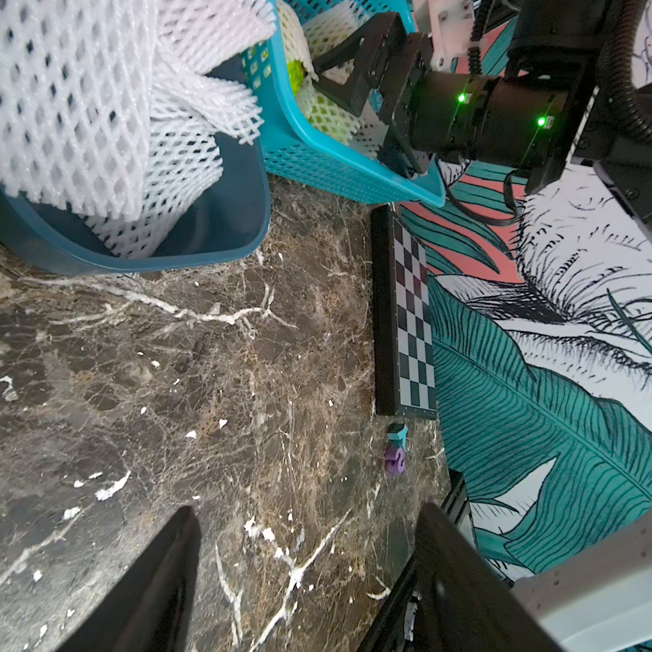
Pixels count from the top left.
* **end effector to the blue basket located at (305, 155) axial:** 24.6cm
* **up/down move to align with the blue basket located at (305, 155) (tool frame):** up 6.3cm
